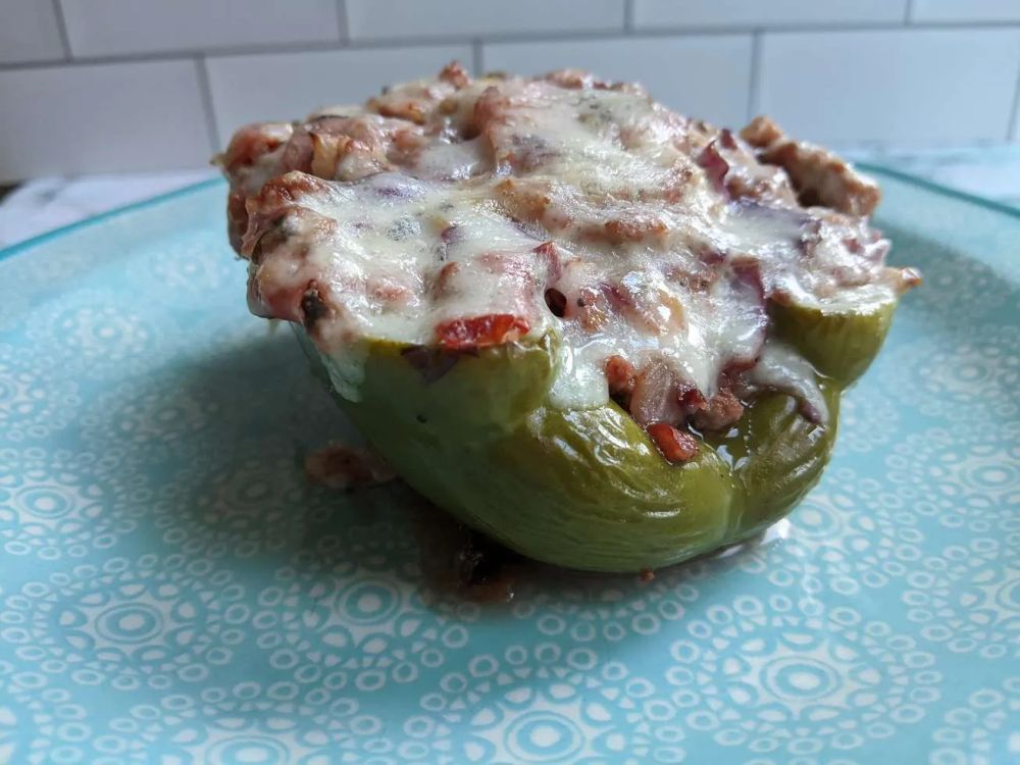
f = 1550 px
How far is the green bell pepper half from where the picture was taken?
8.6 inches.
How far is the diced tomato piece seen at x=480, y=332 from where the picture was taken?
8.2 inches.
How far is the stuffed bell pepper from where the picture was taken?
8.8 inches.
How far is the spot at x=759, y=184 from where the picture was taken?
10.1 inches.
